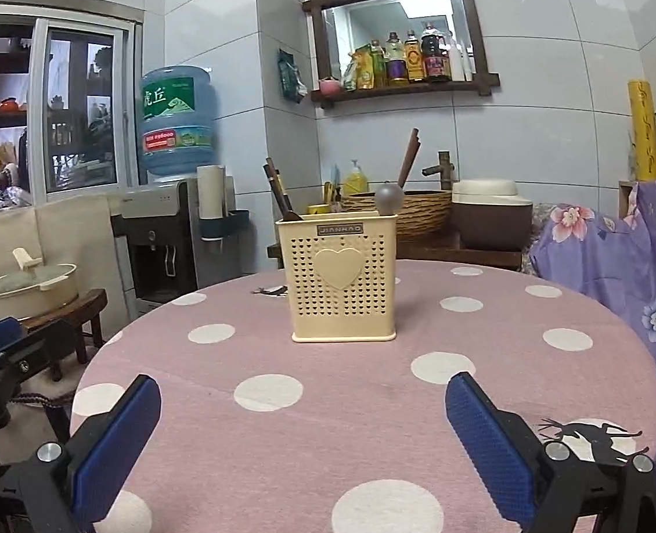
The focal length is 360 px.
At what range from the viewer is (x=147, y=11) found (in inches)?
43.44

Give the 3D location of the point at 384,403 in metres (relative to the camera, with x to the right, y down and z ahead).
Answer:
(0.053, 0.126, 0.309)

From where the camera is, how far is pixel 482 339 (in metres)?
0.414

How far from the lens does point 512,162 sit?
1.208 meters

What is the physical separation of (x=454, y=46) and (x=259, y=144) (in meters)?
0.833

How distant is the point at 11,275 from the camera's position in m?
0.594

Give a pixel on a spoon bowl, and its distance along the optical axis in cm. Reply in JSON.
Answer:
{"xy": [389, 198], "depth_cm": 42.2}

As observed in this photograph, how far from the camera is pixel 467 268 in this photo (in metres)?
0.738

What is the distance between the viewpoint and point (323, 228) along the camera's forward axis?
41.0cm

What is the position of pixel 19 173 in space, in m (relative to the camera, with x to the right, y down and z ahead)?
(-1.056, -0.335, 0.858)

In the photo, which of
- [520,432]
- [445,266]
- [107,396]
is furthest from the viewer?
[445,266]

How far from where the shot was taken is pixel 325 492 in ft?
0.686

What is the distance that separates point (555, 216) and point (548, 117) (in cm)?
54.9

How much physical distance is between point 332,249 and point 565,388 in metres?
0.303

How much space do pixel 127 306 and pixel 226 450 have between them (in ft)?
3.774

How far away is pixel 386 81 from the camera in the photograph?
1.256 m

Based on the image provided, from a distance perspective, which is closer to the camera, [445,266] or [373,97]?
[445,266]

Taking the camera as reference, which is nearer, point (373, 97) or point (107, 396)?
point (107, 396)
